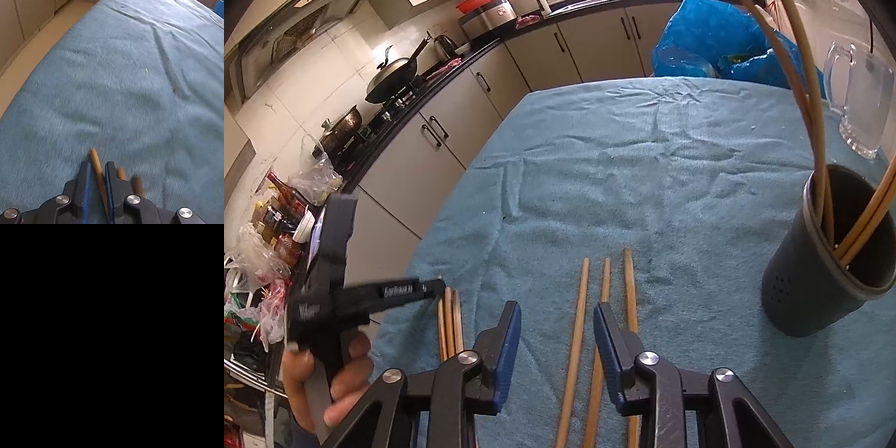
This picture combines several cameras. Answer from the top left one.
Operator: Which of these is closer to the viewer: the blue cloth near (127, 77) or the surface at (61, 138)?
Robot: the surface at (61, 138)
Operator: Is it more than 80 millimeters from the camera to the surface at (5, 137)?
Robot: yes
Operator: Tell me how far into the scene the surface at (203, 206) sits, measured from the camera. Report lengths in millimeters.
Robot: 131 millimeters
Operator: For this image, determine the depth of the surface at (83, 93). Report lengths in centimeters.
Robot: 14.5 centimeters
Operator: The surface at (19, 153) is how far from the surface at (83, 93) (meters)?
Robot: 0.075 meters
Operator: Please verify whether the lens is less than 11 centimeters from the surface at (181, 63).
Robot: no
